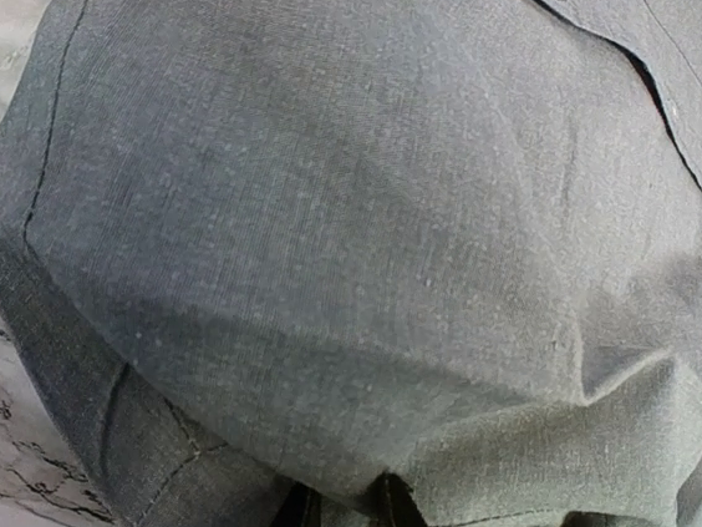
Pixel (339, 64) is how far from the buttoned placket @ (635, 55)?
131 mm
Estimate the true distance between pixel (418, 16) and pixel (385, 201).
48 mm
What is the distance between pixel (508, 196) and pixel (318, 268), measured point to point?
53 mm
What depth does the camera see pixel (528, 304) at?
103 mm
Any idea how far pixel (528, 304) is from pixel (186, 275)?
83 mm
